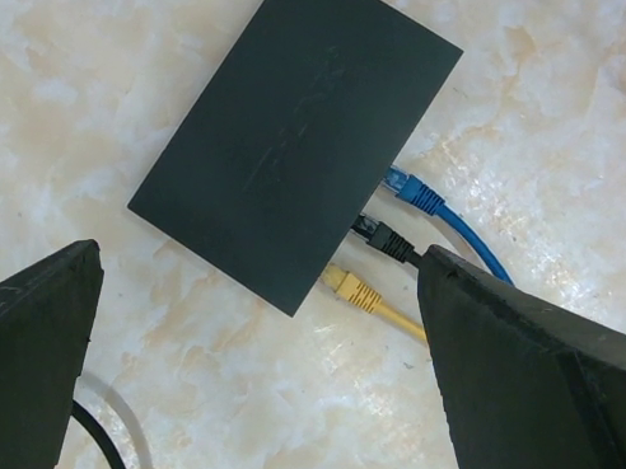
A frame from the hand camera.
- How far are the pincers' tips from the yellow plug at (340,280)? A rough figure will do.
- Distance is 14 cm.
